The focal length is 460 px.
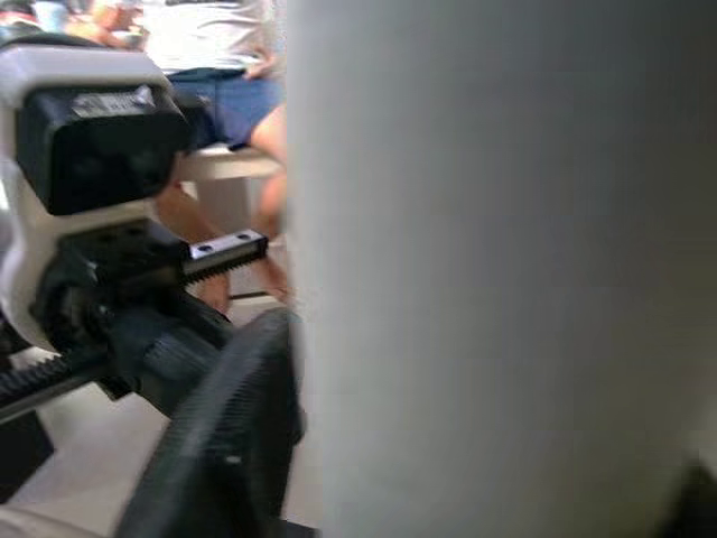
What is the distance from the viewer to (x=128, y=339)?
0.464ft

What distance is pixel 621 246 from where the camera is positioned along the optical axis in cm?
4.9

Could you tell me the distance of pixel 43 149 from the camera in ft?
0.42

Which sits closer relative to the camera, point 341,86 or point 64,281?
point 341,86

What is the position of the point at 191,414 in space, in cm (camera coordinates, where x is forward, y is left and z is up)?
(6.5, 2.4, -2.2)

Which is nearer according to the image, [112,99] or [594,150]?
[594,150]

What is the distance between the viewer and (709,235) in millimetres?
50

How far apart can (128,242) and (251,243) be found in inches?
2.06

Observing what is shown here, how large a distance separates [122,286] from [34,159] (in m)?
0.04

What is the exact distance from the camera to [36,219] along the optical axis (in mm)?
150

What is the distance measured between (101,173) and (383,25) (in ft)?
0.42

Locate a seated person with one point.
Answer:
[234,101]

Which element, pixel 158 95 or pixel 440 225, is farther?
pixel 158 95

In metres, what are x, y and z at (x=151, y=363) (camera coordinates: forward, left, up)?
(0.134, 0.062, -0.030)

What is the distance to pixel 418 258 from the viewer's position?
0.169 ft

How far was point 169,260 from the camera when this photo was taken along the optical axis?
0.536 feet

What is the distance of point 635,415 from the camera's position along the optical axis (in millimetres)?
57
